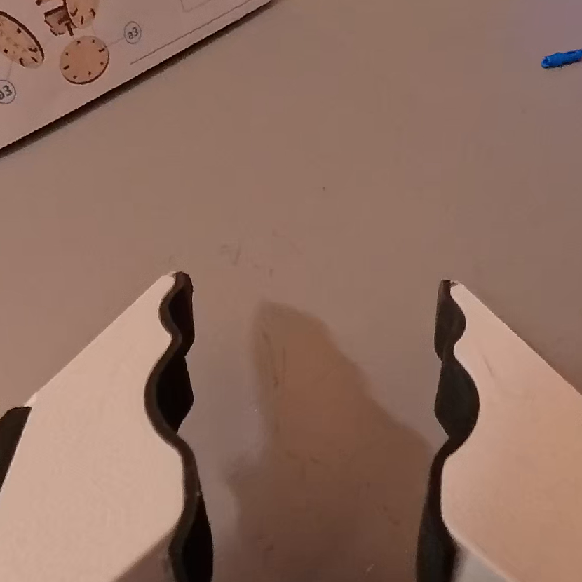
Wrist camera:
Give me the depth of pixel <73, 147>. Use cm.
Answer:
Its depth is about 21.6 centimeters.
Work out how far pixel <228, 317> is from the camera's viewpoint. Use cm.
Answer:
It's about 18.8 centimeters away.
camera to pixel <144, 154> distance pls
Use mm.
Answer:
Close to 218 millimeters.
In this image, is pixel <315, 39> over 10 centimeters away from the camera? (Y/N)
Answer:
Y
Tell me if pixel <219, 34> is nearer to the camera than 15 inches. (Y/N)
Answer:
Y
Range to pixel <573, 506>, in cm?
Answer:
7.1 centimeters, roughly.
